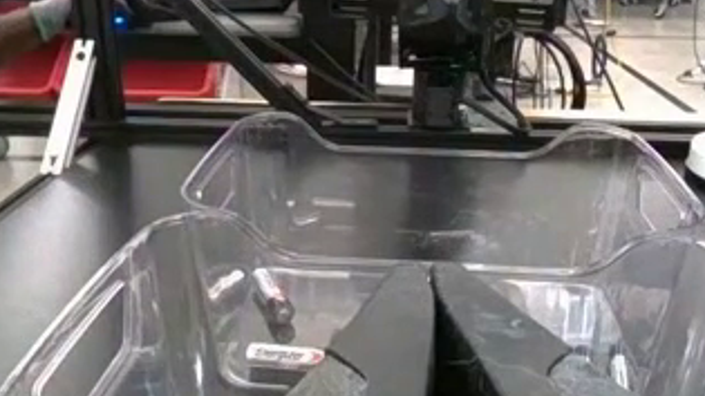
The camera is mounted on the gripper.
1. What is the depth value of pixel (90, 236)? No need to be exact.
about 57 cm
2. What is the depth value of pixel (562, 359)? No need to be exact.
about 7 cm
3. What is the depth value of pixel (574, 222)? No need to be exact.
about 59 cm
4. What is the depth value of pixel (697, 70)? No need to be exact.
about 429 cm
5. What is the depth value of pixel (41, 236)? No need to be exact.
about 57 cm
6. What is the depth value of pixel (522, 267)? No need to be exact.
about 51 cm
